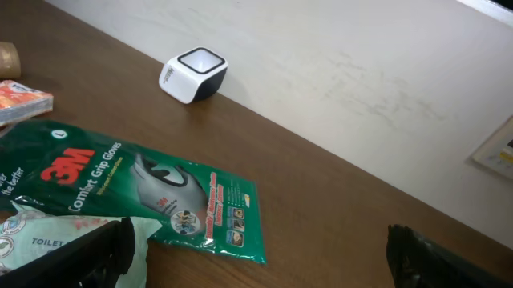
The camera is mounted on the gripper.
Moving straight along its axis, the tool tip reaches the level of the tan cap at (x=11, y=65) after 11in.
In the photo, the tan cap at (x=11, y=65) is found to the left of the gripper.
